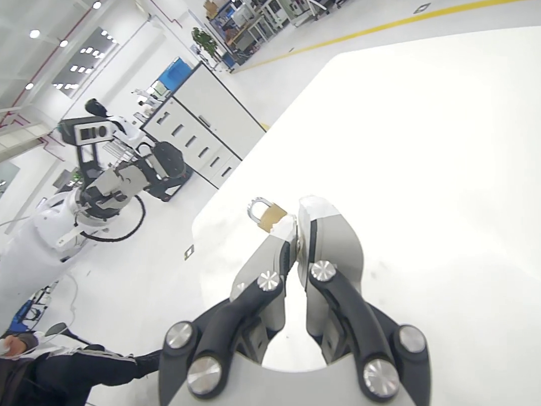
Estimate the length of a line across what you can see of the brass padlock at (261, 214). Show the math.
True size: about 4.1 cm
Edges: (255, 222), (273, 203)
Size in the image = sqrt((273 - 255)^2 + (222 - 203)^2) = 26 px
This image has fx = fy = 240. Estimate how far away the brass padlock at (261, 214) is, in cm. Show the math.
Distance = focal length * true size / size in the image = 240 * 4.1 / 26 = 37.8 cm
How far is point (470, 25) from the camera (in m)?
1.36
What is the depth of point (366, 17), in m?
2.46
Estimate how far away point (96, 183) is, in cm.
33.4
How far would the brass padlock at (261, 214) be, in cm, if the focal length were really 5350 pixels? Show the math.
Distance = focal length * true size / size in the image = 5350 * 4.1 / 26 = 843.7 cm
